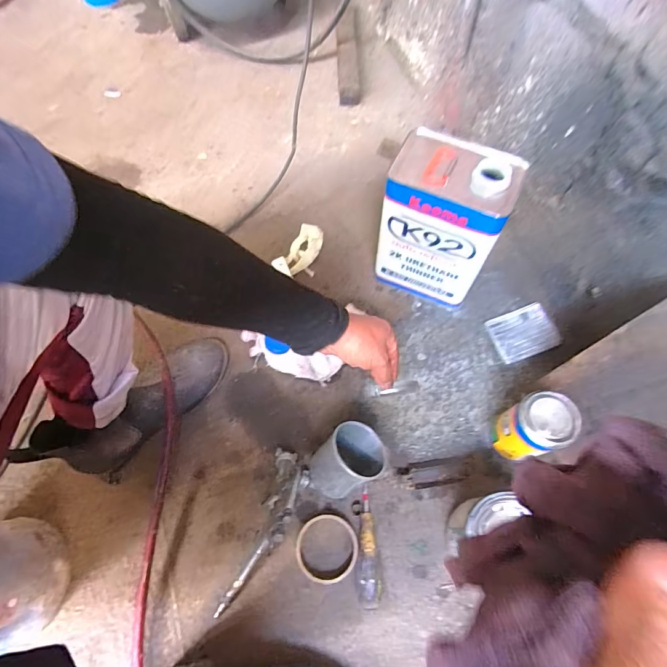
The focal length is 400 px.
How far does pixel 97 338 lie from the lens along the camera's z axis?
42.3 centimetres

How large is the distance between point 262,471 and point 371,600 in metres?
0.229

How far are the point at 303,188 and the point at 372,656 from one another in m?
0.809

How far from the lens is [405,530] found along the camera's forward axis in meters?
0.584

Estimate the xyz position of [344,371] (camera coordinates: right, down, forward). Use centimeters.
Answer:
(1.9, 6.4, 67.5)

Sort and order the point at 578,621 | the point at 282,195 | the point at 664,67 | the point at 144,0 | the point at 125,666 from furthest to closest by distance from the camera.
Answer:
1. the point at 144,0
2. the point at 282,195
3. the point at 125,666
4. the point at 664,67
5. the point at 578,621

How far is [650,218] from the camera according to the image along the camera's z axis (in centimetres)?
50.6

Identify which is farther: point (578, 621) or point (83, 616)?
point (83, 616)

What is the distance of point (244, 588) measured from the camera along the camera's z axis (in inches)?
21.94

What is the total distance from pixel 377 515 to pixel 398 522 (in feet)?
0.103

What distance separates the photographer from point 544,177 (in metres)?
0.657

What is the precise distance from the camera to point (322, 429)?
64.5cm

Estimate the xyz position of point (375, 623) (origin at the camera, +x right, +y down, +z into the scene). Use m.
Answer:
(0.056, 0.388, 0.541)

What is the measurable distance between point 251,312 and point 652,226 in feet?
1.666

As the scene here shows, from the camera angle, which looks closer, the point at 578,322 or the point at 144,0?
the point at 578,322

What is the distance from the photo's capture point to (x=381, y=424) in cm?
64.7

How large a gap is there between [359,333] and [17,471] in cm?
60.5

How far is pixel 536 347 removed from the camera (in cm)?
68.8

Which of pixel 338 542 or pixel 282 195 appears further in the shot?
pixel 282 195

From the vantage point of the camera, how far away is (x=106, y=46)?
1.100m

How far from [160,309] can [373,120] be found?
79.2 cm

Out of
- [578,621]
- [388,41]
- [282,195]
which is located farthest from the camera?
[388,41]

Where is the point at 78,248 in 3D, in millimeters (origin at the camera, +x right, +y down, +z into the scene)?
(-193, -64, 305)
